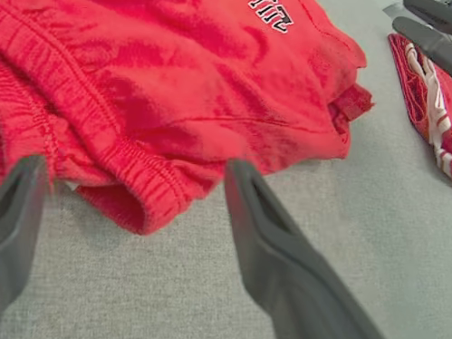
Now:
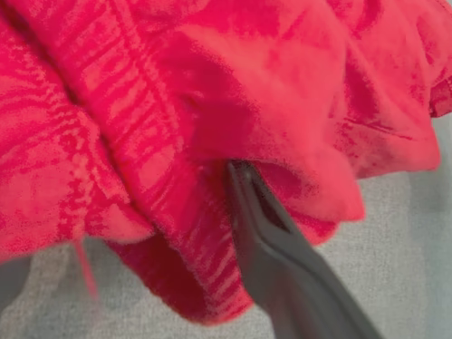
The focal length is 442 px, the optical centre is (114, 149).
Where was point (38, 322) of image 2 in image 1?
[52, 252]
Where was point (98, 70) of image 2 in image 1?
[63, 92]
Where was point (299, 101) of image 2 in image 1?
[181, 97]
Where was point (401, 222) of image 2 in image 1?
[345, 209]
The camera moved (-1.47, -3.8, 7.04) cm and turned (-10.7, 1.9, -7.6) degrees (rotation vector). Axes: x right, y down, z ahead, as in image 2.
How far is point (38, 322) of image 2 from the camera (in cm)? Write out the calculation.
In image 1: (52, 252)
Lens distortion: small
Corrected for the turn = (52, 252) rotated by (10.7, -1.9, 7.6) degrees = (31, 158)
Disparity in y = 158 − 322 = -164 px
Pixels from centre = 158 − 149 = 9 px
Depth = (focal length × move down − pixels from centre × move ahead) ÷ disparity = (442 × (-3.8) − 9 × 7.04) ÷ (-164) = (-1679.6 − 63.36) ÷ (-164) = -1742.96 ÷ (-164) = 10.6 cm
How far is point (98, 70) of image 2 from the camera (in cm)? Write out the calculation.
In image 1: (63, 92)
Lens distortion: small
Corrected for the turn = (63, 92) rotated by (10.7, -1.9, 7.6) degrees = (60, -3)
Disparity in y = -3 − 70 = -73 px
Pixels from centre = -3 − 149 = -152 px
Depth = (focal length × move down − pixels from centre × move ahead) ÷ disparity = (442 × (-3.8) − (-152) × 7.04) ÷ (-73) = (-1679.6 − (-1070.08)) ÷ (-73) = -609.52 ÷ (-73) = 8.3 cm
